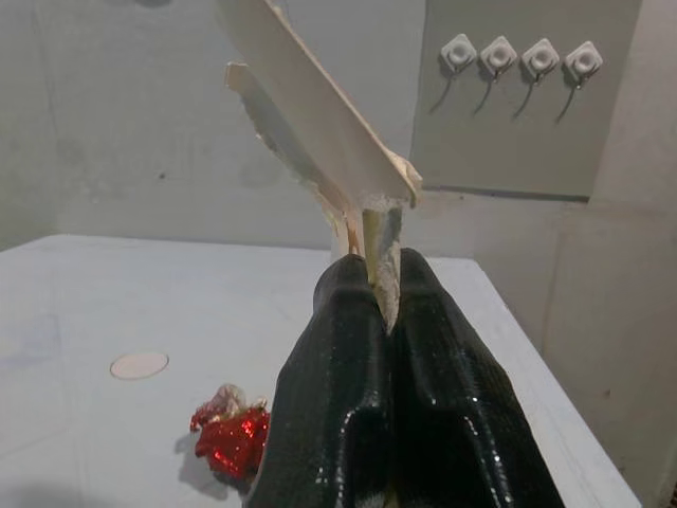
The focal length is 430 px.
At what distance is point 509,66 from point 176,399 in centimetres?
65.0

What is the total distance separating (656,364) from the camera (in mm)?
815

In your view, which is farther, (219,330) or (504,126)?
(504,126)

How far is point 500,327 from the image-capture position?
20.27 inches

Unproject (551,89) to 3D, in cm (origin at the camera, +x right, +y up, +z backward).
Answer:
(34.3, 25.2, -65.9)

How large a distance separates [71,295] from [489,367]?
59.9cm

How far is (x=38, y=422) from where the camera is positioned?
1.040 feet

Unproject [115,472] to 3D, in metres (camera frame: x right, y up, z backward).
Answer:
(-0.139, -0.143, -0.275)

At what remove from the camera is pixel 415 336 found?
0.207 feet

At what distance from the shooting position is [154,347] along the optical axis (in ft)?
1.408

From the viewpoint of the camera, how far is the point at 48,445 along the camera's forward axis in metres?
0.295

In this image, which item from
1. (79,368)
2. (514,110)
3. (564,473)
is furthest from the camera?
(514,110)

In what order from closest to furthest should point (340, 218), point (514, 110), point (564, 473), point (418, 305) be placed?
point (418, 305), point (340, 218), point (564, 473), point (514, 110)

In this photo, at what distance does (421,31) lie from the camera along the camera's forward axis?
0.656 m

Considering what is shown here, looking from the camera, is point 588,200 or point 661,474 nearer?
point 588,200

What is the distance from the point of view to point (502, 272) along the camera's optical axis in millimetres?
761

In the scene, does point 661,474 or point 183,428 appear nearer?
point 183,428

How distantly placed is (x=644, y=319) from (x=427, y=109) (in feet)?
1.857

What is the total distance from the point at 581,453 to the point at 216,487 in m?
0.261

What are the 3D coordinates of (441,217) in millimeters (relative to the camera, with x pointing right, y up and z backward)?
(190, 58, -741)

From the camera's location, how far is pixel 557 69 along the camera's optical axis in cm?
65.0

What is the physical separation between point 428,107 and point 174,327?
1.657 ft

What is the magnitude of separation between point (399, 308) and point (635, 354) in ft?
3.132
